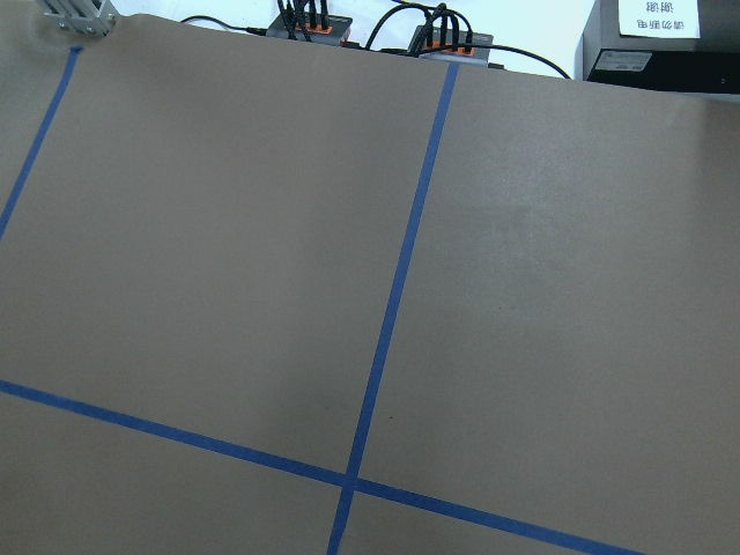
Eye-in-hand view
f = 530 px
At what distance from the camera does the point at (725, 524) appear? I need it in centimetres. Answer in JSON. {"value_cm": 39.4}
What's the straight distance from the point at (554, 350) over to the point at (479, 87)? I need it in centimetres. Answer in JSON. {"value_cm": 25.9}
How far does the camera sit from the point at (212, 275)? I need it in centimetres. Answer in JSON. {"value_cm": 48.9}
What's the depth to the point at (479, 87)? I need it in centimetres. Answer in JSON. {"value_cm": 51.4}
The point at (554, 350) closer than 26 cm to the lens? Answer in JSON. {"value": false}
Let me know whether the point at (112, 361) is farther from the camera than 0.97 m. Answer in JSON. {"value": false}
